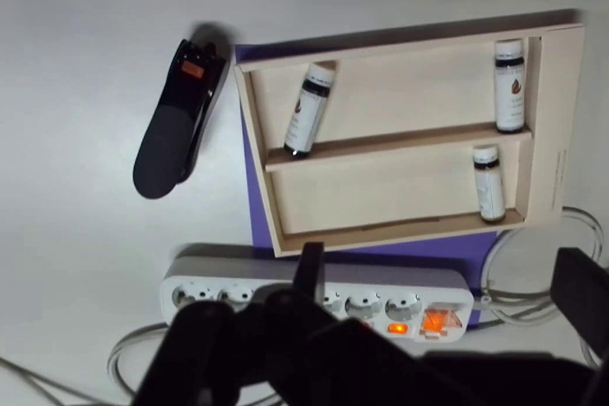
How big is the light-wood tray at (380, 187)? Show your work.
Physical span ≈ 28.5 cm
Edge pixels: (255, 165), (573, 113)
Span in pixels = sqrt((573 - 255)^2 + (165 - 113)^2) = 322 px
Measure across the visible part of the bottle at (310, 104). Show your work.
Physical span ≈ 8.4 cm
Edge pixels: (294, 156), (324, 61)
Span in pixels = sqrt((324 - 294)^2 + (156 - 61)^2) = 100 px
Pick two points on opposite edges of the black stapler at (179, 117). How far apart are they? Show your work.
Physical span ≈ 12.5 cm
Edge pixels: (152, 198), (203, 47)
Span in pixels = sqrt((203 - 152)^2 + (198 - 47)^2) = 159 px
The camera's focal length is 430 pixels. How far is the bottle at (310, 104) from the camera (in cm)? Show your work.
Distance = focal length * physical span / span in pixels = 430 * 8.4 / 100 = 36.1 cm
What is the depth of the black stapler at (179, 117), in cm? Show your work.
Distance = focal length * physical span / span in pixels = 430 * 12.5 / 159 = 33.8 cm
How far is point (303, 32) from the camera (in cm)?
35.5
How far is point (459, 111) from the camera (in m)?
0.40
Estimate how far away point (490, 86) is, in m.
0.39
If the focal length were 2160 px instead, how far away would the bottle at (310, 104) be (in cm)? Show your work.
Distance = focal length * physical span / span in pixels = 2160 * 8.4 / 100 = 181.4 cm
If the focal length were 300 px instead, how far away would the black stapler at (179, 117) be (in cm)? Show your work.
Distance = focal length * physical span / span in pixels = 300 * 12.5 / 159 = 23.6 cm
